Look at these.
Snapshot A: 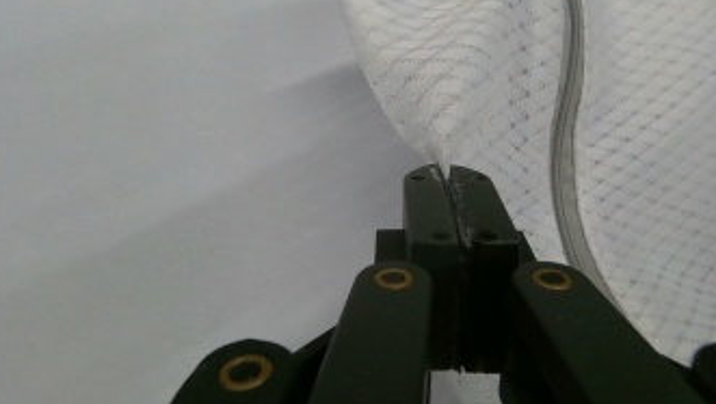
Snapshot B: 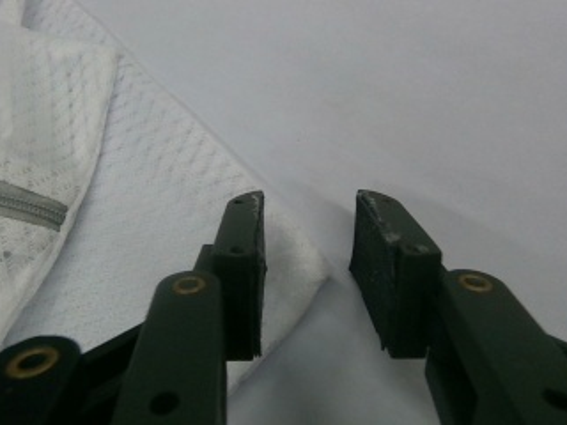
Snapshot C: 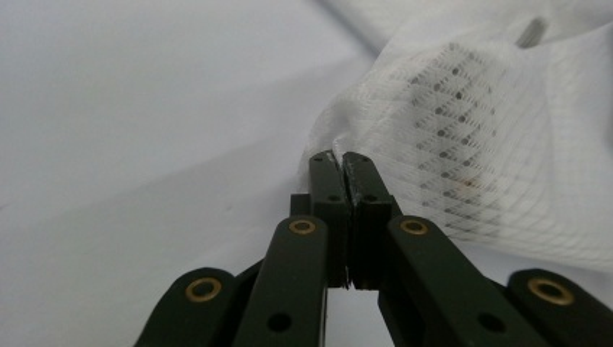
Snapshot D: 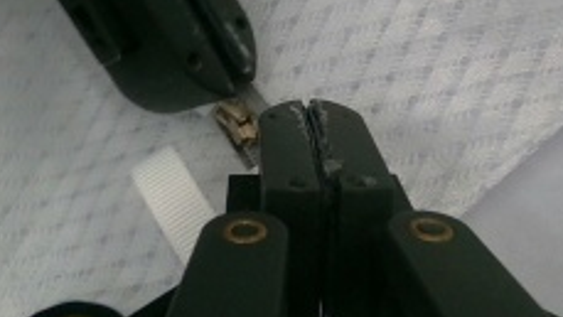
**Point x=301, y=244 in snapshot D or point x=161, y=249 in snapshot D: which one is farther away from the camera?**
Point x=161, y=249 in snapshot D.

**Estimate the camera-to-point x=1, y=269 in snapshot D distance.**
12.2cm.

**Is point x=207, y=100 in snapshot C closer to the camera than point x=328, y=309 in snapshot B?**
No.

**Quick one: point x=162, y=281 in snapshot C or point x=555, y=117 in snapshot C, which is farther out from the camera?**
Point x=555, y=117 in snapshot C.

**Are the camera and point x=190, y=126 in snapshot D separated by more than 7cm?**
Yes.

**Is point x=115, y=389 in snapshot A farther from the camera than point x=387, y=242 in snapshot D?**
Yes.

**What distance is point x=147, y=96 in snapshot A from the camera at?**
15.0cm.

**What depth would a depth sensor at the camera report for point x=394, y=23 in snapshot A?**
13.3cm.

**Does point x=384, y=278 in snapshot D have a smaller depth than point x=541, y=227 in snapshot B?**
Yes.

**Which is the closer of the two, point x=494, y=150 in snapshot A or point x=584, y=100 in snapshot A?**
Point x=494, y=150 in snapshot A.

